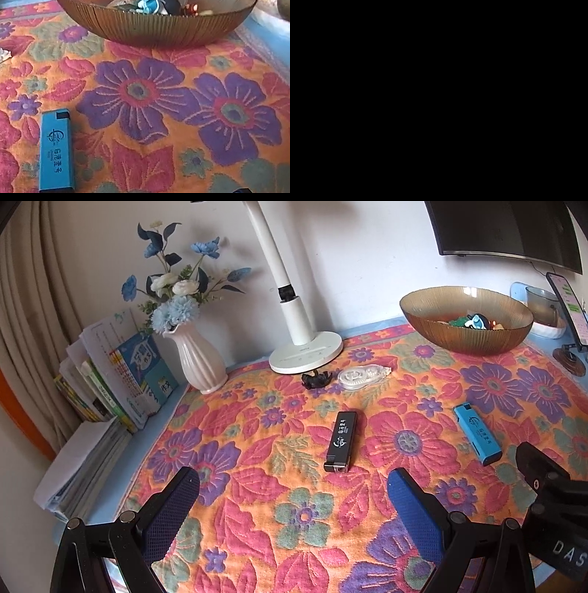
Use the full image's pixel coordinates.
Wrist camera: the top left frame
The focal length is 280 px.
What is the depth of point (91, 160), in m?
0.210
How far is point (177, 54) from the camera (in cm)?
31.6
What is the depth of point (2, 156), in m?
0.214
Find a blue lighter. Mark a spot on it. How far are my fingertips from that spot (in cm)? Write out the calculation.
Where the fingertips would meet: pixel (110, 187), depth: about 12.9 cm
Blue lighter: pixel (55, 155), depth: about 20.0 cm
Ahead = object depth - fingertip depth = 20.0 - 12.9 = 7.1 cm
Right of the fingertips: about -3.9 cm
Down from the fingertips: about -0.4 cm
Straight-line distance = sqrt(ahead^2 + right^2 + down^2) = sqrt(7.1^2 + (-3.9)^2 + (-0.4)^2) = 8.1 cm
